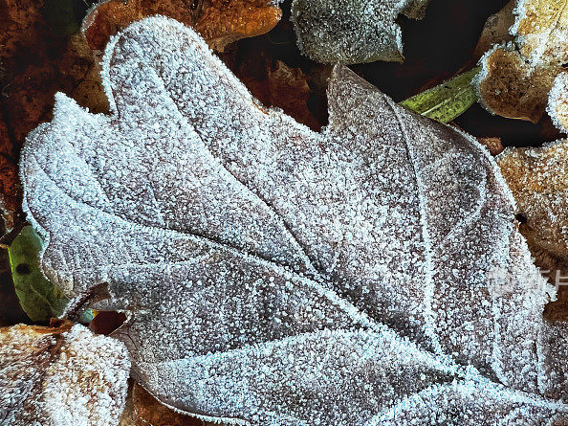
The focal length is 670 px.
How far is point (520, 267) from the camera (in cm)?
10.0
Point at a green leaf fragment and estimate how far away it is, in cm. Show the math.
Position in the image: (33, 279)
Edge pixels: (19, 233), (47, 321)
Size in the image = √((47 − 19)² + (321 − 233)²) = 92 px
Actual size ≈ 1.5 cm
Depth = focal length × actual size ÷ size in the image = 670 × 1.5 ÷ 92 = 10.9 cm
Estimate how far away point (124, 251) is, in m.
0.097
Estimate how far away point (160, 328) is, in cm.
9.8
